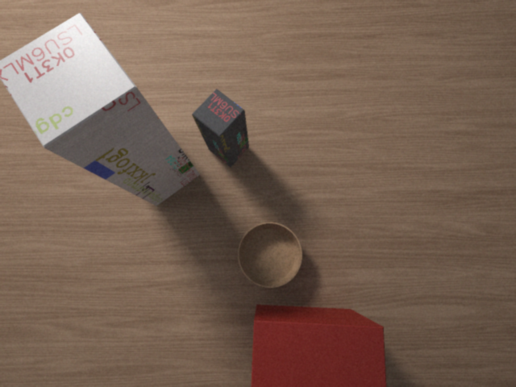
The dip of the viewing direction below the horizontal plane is 77°.
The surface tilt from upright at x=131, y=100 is 0°.
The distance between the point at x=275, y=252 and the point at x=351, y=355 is 11.7 cm.
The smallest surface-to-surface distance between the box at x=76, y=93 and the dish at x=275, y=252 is 8.5 cm.
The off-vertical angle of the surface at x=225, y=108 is 90°.
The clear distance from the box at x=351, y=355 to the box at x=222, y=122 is 14.6 cm.
